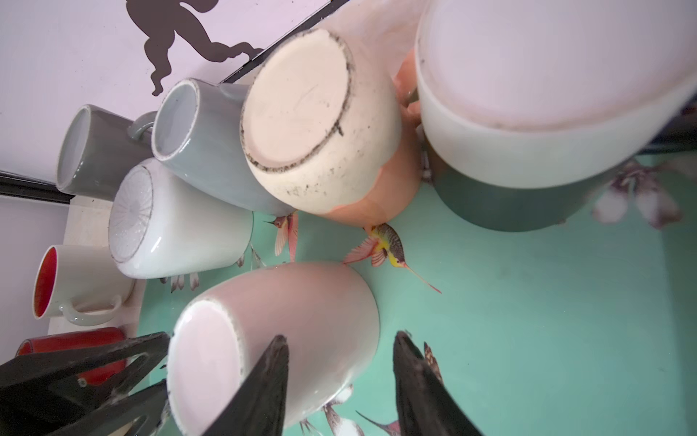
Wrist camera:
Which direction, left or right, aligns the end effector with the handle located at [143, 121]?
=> Left.
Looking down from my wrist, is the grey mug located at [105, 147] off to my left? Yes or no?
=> Yes.
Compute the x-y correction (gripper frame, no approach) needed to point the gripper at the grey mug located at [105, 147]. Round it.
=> Left 20 cm, then up 4 cm.
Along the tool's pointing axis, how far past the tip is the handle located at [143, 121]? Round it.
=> ~17 cm.
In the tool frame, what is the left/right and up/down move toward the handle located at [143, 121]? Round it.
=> Left 18 cm, then up 6 cm.
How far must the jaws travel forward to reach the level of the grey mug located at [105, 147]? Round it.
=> ~14 cm.
